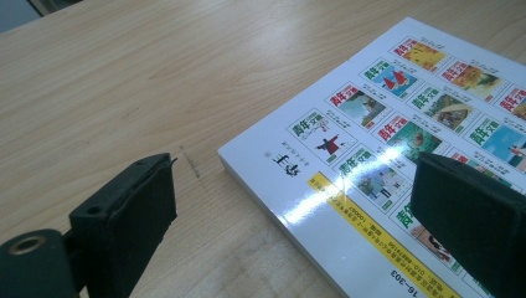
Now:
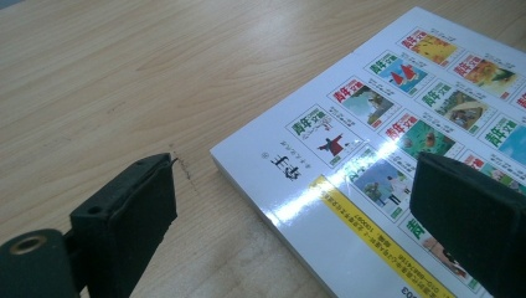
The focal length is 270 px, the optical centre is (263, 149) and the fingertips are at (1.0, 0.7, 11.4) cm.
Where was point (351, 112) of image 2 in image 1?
[346, 115]
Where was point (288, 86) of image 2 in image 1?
[289, 92]
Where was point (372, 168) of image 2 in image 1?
[365, 165]
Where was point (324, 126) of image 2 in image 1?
[321, 127]
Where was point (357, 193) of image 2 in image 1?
[352, 187]
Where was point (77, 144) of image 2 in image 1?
[95, 147]
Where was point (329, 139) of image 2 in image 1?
[326, 139]
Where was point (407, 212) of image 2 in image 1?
[397, 205]
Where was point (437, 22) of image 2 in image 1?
[427, 32]
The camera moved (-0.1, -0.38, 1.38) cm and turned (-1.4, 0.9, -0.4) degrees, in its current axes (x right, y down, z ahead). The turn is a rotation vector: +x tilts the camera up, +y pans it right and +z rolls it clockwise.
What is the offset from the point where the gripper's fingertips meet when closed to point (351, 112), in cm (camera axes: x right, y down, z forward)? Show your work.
Match in image 1: (346, 115)
Lens distortion: small
Corrected for the turn = (346, 115) rotated by (1.4, -0.9, 0.4) degrees = (342, 109)
Parallax in x = 342 - 351 = -9 px, too small to triangulate
Estimated depth ≈ 15.0 cm
Right of the camera = (x - centre x) × depth / focal length = (351 - 263) × 15.0 / 270 = 4.9 cm
Down from the camera = (y - centre y) × depth / focal length = (112 - 149) × 15.0 / 270 = -2.1 cm
Offset = (right, down, depth) - fingertips = (4.9, -2.1, 15.0) - (1.0, 0.7, 11.4) = (3.9, -2.8, 3.6) cm
Between the fingers? no
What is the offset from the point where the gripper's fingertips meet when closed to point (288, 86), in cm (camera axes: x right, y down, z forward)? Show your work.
Match in image 1: (289, 92)
Lens distortion: small
Corrected for the turn = (289, 92) rotated by (1.4, -0.9, 0.4) degrees = (285, 85)
Parallax in x = 285 - 288 = -3 px, too small to triangulate
Estimated depth ≈ 18.7 cm
Right of the camera = (x - centre x) × depth / focal length = (288 - 263) × 18.7 / 270 = 1.7 cm
Down from the camera = (y - centre y) × depth / focal length = (86 - 149) × 18.7 / 270 = -4.4 cm
Offset = (right, down, depth) - fingertips = (1.7, -4.4, 18.7) - (1.0, 0.7, 11.4) = (0.7, -5.1, 7.3) cm
Between the fingers? no
